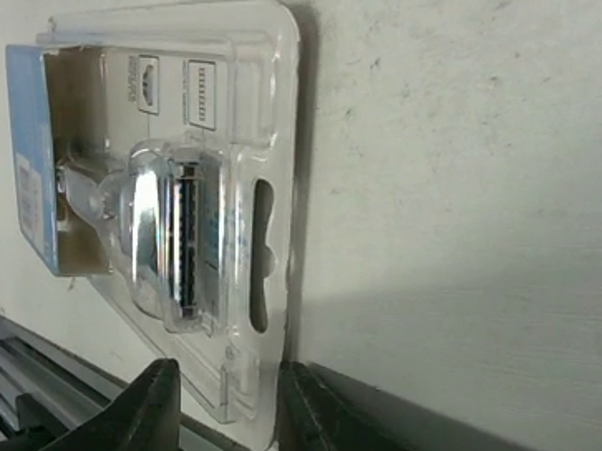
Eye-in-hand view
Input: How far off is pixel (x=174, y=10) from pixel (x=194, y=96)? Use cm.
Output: 2.8 cm
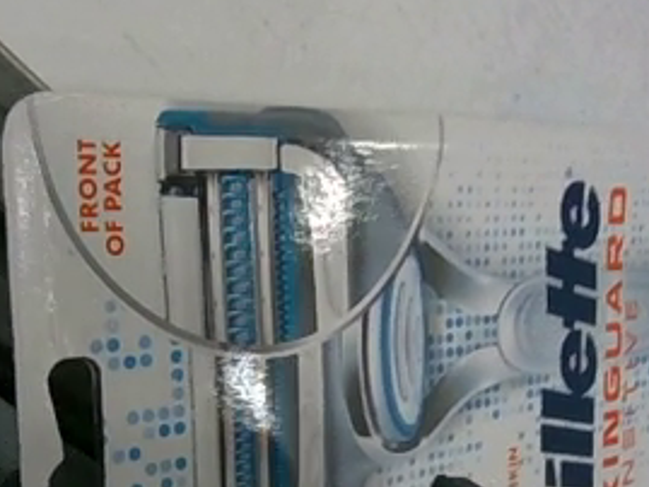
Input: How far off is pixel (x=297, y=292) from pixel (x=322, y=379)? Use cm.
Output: 1.5 cm
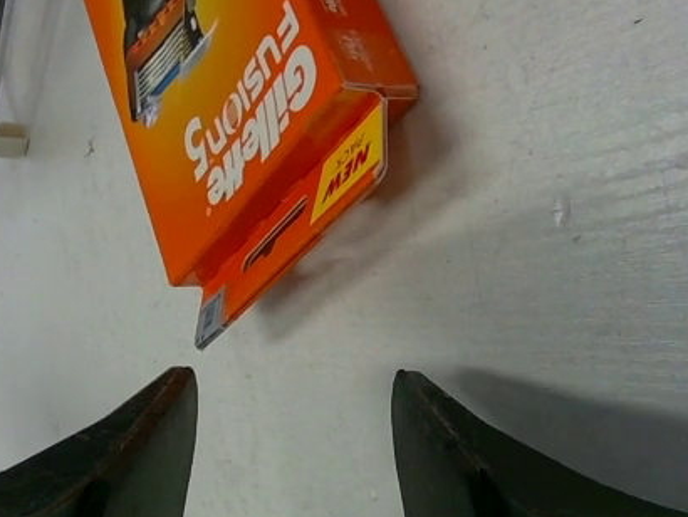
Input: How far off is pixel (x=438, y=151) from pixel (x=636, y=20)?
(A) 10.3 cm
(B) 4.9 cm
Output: B
